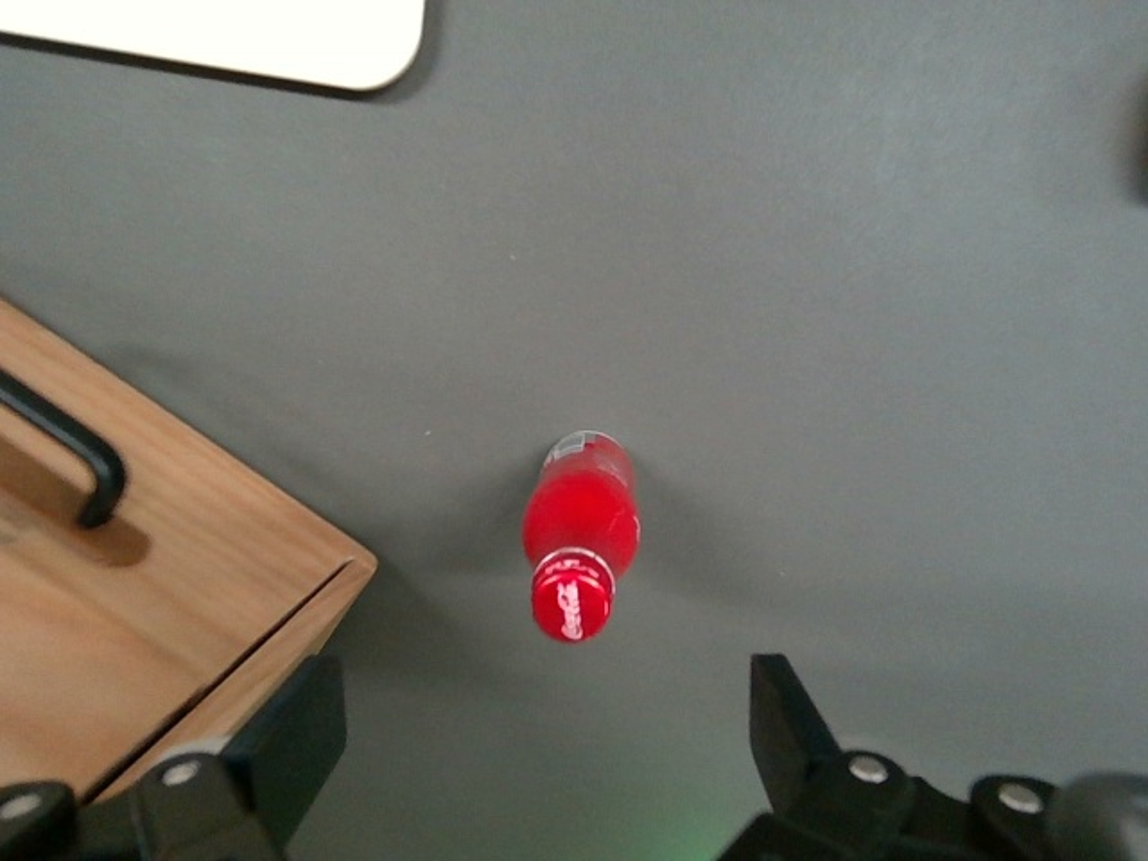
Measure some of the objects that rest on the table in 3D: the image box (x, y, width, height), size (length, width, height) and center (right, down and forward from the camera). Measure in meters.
red bottle: [522, 432, 118, 210], [0.047, 0.036, 0.191], [0.004, 0.032, 0.318] m

